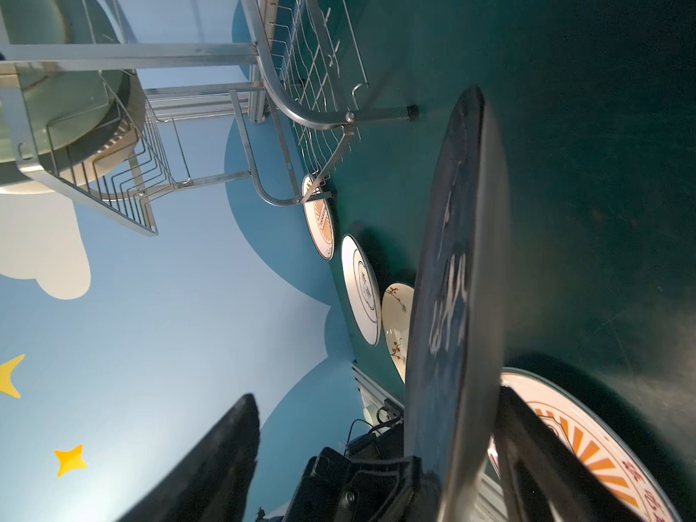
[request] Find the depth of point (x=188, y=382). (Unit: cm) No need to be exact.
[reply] 74
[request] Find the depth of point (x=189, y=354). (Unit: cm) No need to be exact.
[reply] 74
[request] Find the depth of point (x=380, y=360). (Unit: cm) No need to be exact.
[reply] 65
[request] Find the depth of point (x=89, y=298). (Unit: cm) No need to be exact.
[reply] 68
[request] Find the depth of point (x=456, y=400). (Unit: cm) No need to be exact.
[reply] 9
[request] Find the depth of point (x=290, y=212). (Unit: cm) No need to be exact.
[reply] 82
